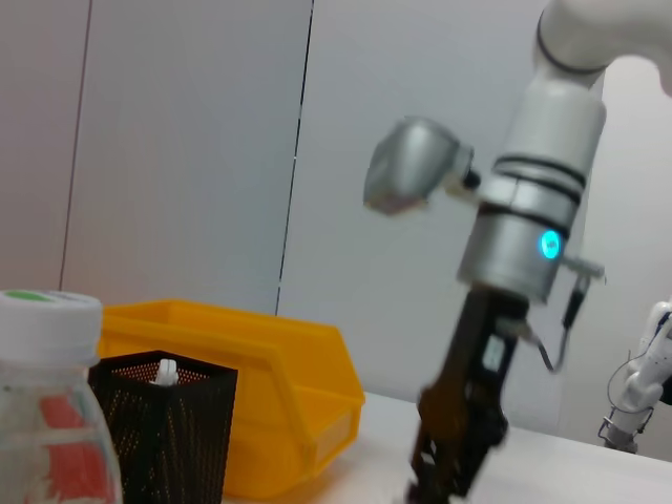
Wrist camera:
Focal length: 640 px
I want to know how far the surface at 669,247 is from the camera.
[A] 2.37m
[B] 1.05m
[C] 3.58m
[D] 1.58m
[A]
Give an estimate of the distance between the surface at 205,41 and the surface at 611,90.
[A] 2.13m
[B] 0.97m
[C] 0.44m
[A]
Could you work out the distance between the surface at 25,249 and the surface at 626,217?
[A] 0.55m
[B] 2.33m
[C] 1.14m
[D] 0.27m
[B]
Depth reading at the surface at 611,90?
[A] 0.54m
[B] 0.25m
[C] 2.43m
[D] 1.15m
[C]
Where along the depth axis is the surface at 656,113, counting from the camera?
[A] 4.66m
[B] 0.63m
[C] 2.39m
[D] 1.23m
[C]
